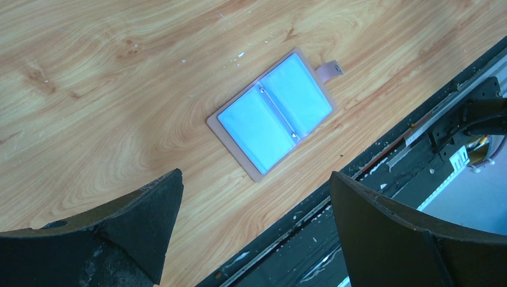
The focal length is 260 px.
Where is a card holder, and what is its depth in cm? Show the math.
Position in the image: (269, 116)
Edges: (230, 152), (337, 64)
Span in the image = √((337 − 230)² + (152 − 64)²) = 139 px
Actual span ≈ 17.6 cm
Distance from the camera = focal length × actual span / span in the image = 260 × 17.6 / 139 = 32.9 cm
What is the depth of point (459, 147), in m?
0.467
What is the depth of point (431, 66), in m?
0.435
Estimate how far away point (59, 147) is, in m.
0.259
